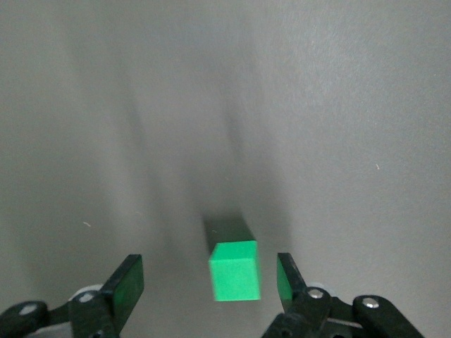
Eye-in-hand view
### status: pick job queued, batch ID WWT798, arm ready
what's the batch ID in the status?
The batch ID is WWT798.

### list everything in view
A green block, two black gripper fingers with screws, and a plain grey surface.

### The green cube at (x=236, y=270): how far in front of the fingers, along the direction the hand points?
Approx. 4.3cm.

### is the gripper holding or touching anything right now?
No, the fingers look open and empty

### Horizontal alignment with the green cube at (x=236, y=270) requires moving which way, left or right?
Right.

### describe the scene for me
A bright green block sits on a plain grey surface, with a dark shadow behind it. Two black gripper fingers reach in from the bottom corners, one on either side of the block. The rest of the surface is mostly bare, with a few tiny pale specks.

